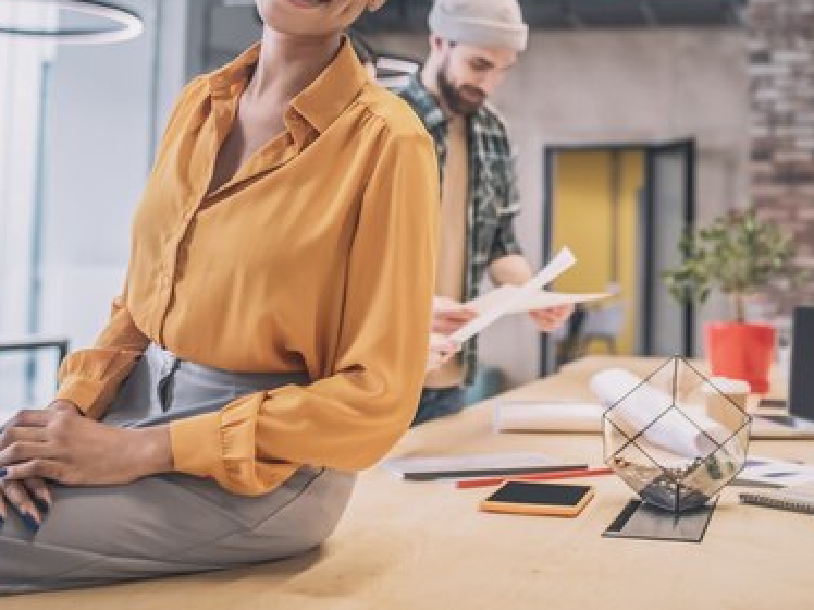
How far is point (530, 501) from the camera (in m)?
1.62
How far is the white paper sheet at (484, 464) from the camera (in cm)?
189.6
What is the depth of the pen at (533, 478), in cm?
185.9
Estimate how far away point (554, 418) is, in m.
2.32
